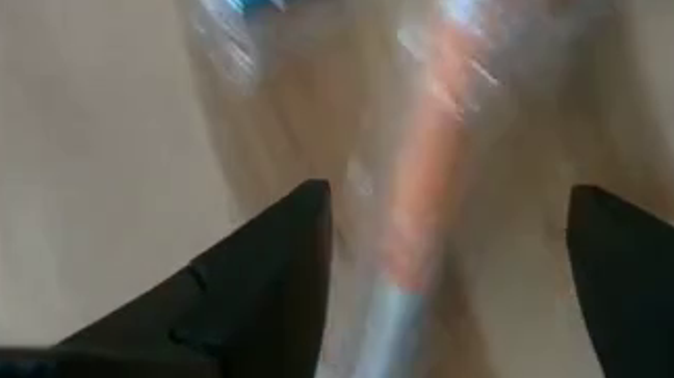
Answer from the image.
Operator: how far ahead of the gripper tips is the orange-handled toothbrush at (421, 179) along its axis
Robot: Looks like 24 millimeters.
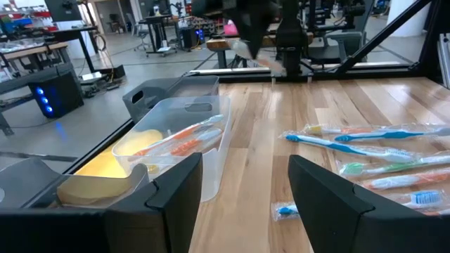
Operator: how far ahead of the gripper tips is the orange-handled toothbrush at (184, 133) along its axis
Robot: Looks like 253 millimeters.
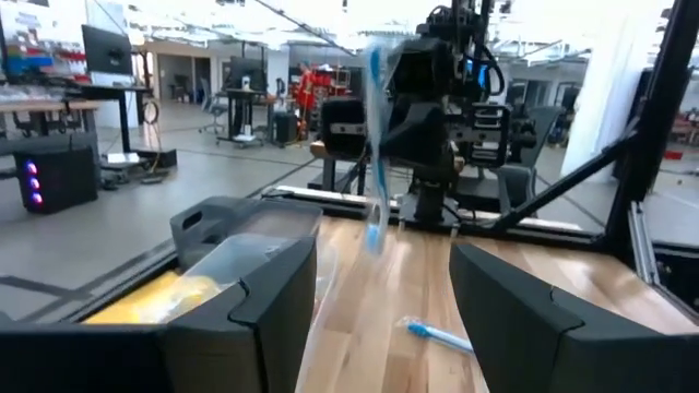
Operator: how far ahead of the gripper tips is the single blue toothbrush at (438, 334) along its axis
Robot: Looks like 231 millimeters.
